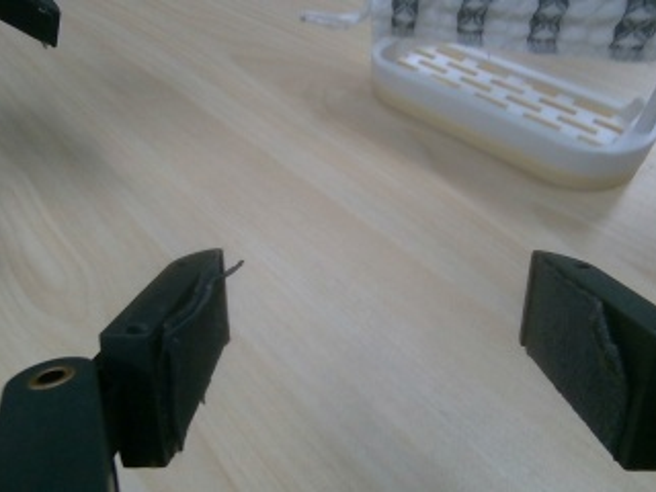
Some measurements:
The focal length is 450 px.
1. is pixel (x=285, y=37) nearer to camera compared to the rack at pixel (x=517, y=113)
no
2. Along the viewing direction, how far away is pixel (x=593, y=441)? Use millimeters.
153 mm
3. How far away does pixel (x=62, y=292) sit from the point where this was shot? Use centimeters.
21.5 cm
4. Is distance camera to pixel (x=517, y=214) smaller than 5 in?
no
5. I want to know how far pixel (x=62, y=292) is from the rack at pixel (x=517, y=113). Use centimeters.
24.1 cm
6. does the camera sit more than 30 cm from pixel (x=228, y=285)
no
